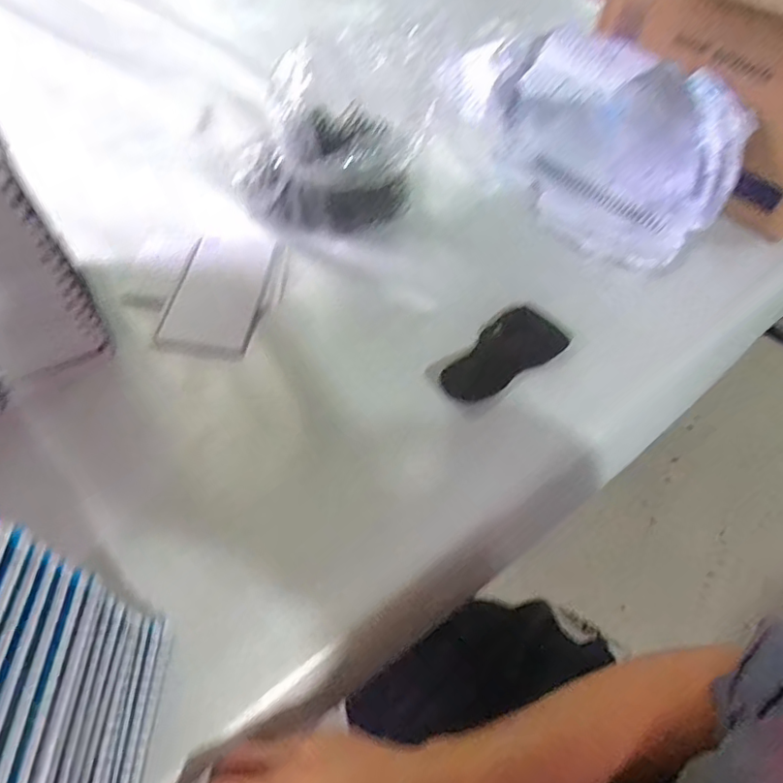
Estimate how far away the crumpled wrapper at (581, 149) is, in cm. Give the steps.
Edges: (463, 53), (672, 262)
Physical size: about 29.9 cm
Size in the image = sqrt((672 - 463)^2 + (262 - 53)^2) = 296 px
Focal length: about 570 px
Distance = focal length * physical size / size in the image = 570 * 29.9 / 296 = 57.6 cm
